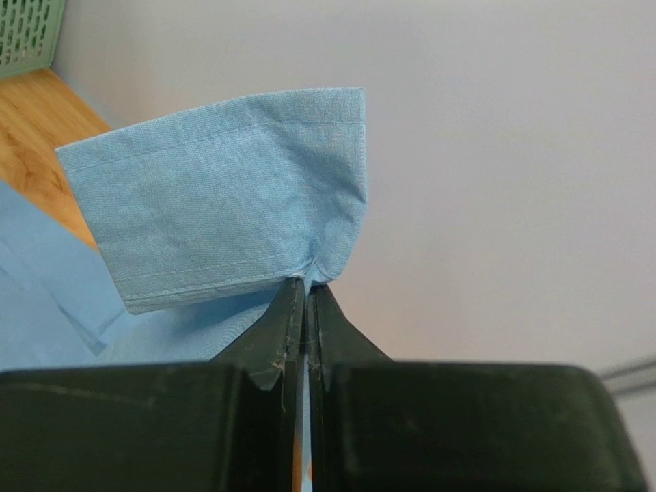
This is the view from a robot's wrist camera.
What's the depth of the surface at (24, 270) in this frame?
Roughly 19.6 in from the viewpoint.

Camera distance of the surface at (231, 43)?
Around 20.8 in.

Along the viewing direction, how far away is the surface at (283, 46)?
19.9 in, roughly.

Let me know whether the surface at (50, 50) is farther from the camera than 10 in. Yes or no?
Yes.

